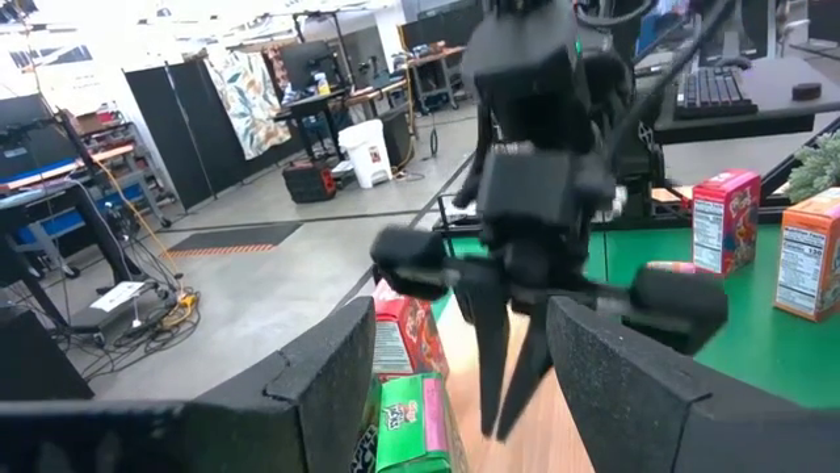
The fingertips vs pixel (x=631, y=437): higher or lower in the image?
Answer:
Higher
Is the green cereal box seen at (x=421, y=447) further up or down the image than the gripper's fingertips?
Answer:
Down
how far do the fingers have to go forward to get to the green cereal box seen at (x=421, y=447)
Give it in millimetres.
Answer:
Around 82 mm
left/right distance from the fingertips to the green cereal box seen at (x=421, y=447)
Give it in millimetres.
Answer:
Left by 11 mm
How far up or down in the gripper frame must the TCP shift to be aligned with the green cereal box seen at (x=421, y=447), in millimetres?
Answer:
Down by 130 mm
